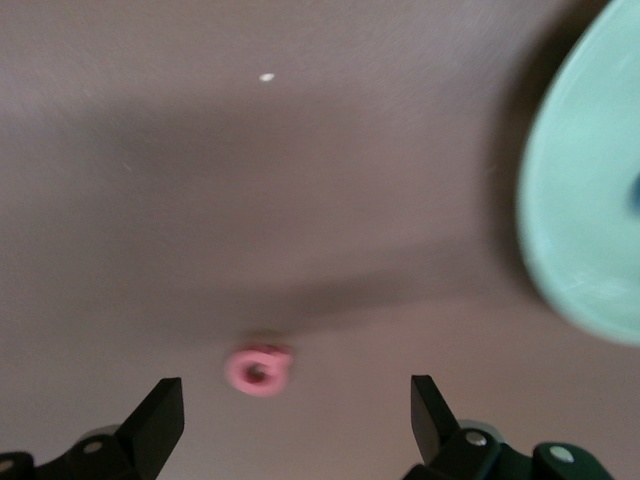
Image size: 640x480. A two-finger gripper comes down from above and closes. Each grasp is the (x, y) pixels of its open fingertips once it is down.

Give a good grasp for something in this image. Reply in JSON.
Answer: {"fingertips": [[216, 361], [306, 374]]}

